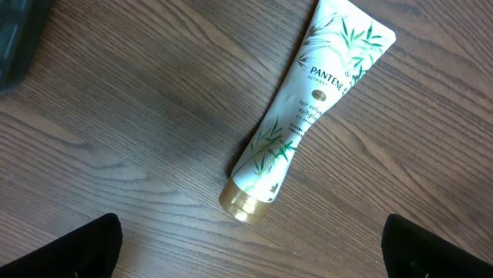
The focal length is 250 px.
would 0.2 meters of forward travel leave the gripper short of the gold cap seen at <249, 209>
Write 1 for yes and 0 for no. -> 0
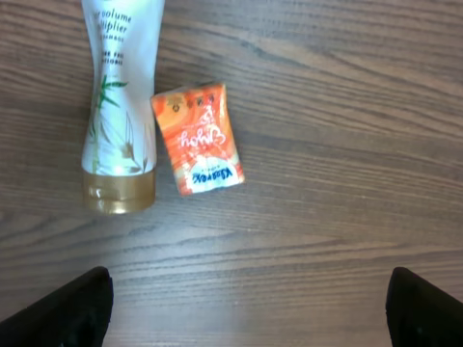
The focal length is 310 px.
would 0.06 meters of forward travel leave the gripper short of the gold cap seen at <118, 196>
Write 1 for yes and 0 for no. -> 1
